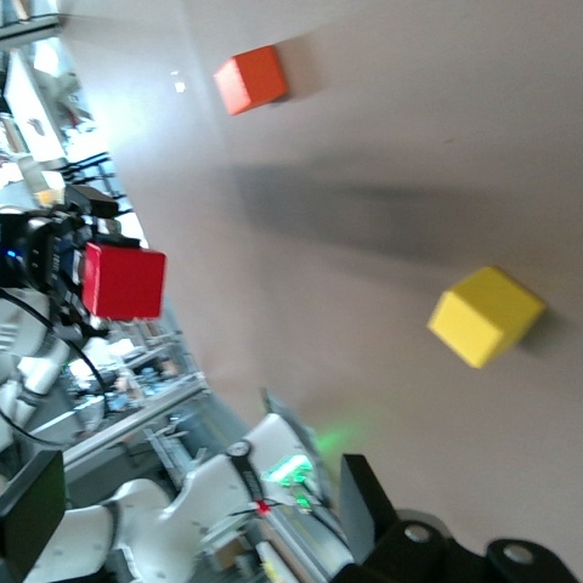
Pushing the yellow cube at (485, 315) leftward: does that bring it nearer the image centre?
yes
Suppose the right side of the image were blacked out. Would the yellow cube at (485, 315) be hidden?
yes
